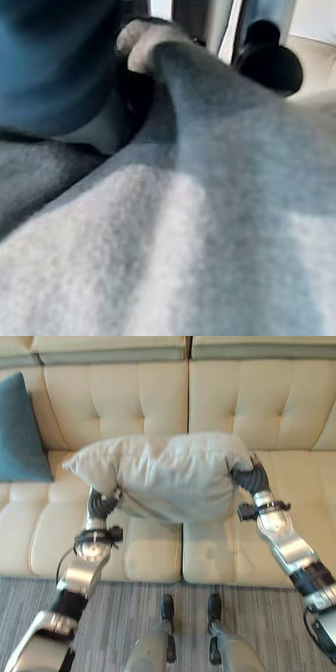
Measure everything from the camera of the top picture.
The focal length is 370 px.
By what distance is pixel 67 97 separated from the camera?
0.072 metres

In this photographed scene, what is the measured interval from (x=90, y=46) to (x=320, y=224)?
0.206 ft

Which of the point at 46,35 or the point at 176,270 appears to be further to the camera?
the point at 176,270

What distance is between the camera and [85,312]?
8.1cm

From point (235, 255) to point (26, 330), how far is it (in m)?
0.048

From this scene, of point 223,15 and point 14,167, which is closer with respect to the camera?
point 14,167

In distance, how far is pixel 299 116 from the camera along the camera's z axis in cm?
9.6

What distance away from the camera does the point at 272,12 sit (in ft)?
0.386

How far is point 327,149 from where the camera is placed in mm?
93

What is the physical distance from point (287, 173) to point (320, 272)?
22mm

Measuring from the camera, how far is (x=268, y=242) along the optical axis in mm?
88

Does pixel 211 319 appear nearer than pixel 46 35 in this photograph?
No

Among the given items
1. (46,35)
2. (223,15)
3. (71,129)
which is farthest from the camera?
(223,15)

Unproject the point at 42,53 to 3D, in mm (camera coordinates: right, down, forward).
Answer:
(-21, -20, 59)

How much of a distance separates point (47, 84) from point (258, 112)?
5.3cm

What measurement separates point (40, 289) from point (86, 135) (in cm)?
3.6

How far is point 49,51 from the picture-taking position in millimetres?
59

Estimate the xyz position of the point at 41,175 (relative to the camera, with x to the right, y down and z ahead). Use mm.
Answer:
(-29, 2, 82)

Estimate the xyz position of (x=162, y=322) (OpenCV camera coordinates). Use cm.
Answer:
(-0.1, 3.2, 8.0)

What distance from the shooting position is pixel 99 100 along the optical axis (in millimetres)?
79

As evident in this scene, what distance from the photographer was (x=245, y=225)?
88mm

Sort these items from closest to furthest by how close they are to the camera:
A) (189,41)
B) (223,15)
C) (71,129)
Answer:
(71,129), (189,41), (223,15)

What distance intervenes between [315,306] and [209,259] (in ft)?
0.075
